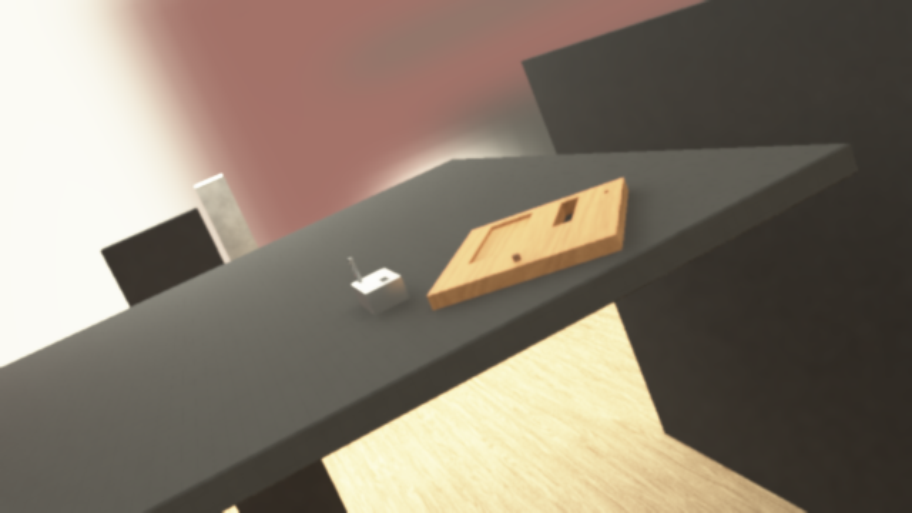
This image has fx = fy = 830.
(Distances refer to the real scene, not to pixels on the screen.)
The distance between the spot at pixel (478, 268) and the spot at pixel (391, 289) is 11.0 centimeters.
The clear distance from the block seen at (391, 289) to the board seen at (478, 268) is 4.7 centimeters.
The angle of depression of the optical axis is 13 degrees.
